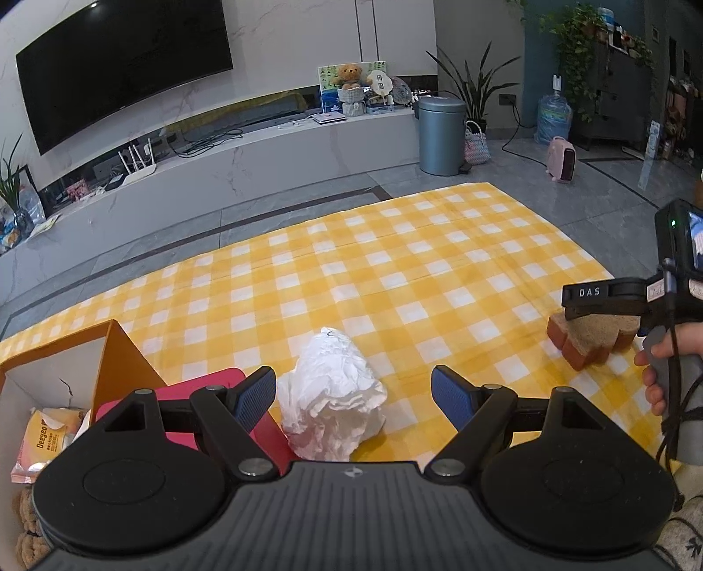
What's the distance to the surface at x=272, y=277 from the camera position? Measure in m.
0.43 m
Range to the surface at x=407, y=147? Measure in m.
1.66 m
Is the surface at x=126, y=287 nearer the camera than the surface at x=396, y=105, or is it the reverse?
the surface at x=126, y=287
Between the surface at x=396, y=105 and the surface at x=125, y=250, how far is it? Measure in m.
1.65 m
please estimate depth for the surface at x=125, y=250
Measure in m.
1.41 m
